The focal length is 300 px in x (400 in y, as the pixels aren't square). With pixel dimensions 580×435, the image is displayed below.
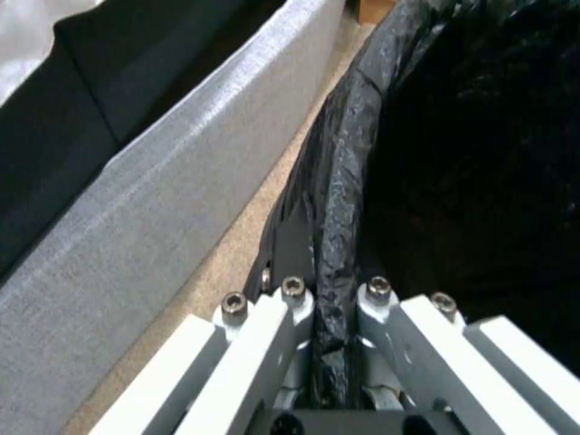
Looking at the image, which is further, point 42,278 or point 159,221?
point 159,221

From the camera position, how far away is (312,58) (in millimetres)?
543

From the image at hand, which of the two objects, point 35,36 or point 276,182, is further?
point 276,182

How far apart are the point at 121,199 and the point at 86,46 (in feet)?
0.369

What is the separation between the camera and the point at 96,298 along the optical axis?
327 mm

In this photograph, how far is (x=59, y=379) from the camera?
12.86 inches

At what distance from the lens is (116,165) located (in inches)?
12.43

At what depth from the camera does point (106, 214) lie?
0.301 m

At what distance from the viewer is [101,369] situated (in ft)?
1.218

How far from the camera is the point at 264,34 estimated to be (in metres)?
0.438

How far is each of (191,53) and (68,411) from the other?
361mm

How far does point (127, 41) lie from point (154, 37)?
3.3 cm

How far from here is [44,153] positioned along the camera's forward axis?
251 mm

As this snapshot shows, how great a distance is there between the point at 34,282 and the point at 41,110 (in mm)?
119

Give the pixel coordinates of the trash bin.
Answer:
(344, 199)

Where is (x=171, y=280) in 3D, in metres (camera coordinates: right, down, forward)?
(-0.168, 0.067, 0.417)

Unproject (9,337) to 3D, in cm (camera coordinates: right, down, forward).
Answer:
(-25.9, 8.3, 26.9)

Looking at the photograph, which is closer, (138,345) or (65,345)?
(65,345)
